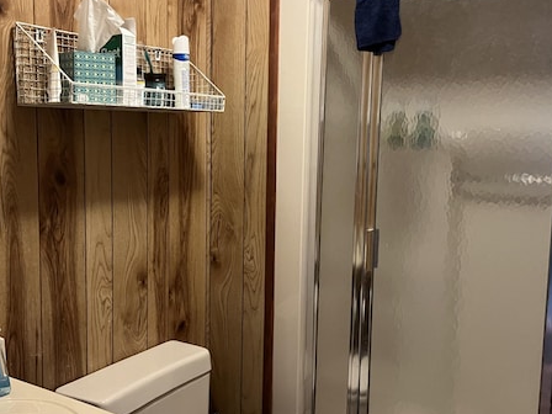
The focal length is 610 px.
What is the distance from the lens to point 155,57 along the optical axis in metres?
1.80

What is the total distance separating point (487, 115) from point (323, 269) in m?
0.75

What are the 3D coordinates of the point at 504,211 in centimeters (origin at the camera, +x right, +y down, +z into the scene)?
(77, 1, 204)

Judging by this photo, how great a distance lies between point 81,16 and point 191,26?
55 centimetres

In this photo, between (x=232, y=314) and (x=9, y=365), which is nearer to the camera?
(x=9, y=365)

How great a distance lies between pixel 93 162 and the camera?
5.46ft

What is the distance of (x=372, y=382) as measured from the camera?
2.15m

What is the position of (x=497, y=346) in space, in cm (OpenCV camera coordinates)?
(76, 48, 211)

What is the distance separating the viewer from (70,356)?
5.42 ft

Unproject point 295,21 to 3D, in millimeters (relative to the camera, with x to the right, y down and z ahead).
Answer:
(59, -578, 1884)

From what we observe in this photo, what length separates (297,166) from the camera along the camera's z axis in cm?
193

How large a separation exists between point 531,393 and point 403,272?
1.84 feet

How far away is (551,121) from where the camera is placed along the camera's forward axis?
192 cm

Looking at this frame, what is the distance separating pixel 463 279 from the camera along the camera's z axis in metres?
2.13

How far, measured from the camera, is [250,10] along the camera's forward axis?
1956 mm

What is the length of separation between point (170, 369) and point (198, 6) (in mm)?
1162

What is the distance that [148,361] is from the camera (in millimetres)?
1800

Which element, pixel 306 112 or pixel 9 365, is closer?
pixel 9 365

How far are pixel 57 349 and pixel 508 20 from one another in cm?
165

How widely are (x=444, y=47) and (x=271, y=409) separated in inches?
52.9
